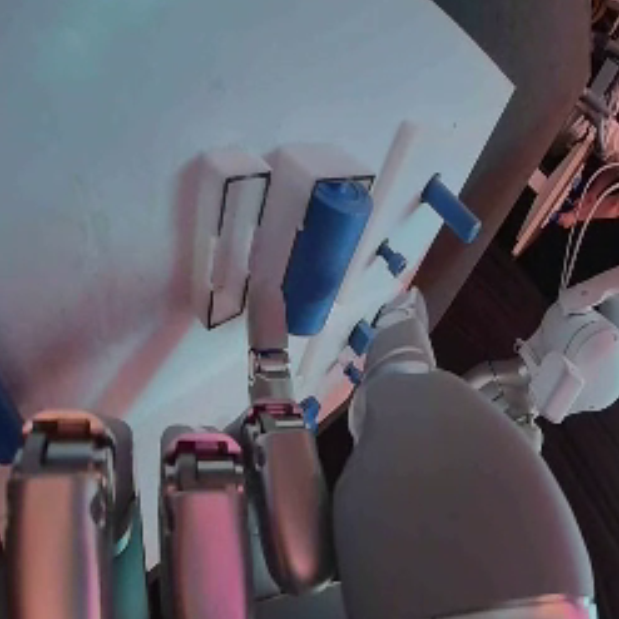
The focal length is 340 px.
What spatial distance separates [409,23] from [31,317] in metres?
0.169

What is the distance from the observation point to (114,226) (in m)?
0.094

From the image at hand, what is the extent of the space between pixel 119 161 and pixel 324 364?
0.244 meters

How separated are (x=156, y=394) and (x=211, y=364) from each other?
3.3 centimetres

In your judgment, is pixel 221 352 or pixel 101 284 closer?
pixel 101 284

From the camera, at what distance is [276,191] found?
123 millimetres

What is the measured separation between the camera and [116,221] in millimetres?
93

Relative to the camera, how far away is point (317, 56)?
11.3 cm

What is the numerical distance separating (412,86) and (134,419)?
0.191m

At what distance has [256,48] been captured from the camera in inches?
3.77

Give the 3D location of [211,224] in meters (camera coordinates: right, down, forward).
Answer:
(-0.033, -0.023, 0.111)

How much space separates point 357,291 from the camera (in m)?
0.253

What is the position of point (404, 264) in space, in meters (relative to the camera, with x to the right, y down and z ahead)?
(0.065, -0.026, 0.228)

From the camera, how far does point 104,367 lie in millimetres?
117

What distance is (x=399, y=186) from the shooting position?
200 millimetres

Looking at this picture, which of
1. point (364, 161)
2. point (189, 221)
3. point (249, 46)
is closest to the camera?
point (249, 46)

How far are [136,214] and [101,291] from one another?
2.4 centimetres

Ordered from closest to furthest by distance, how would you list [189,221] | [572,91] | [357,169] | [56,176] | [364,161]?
1. [56,176]
2. [189,221]
3. [357,169]
4. [364,161]
5. [572,91]

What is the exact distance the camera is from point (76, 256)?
0.088 meters

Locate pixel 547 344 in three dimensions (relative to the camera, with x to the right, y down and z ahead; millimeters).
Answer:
(255, 20, 308)

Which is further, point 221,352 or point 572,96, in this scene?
point 572,96

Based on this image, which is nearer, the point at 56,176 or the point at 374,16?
the point at 56,176

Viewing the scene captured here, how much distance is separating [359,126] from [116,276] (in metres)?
0.114
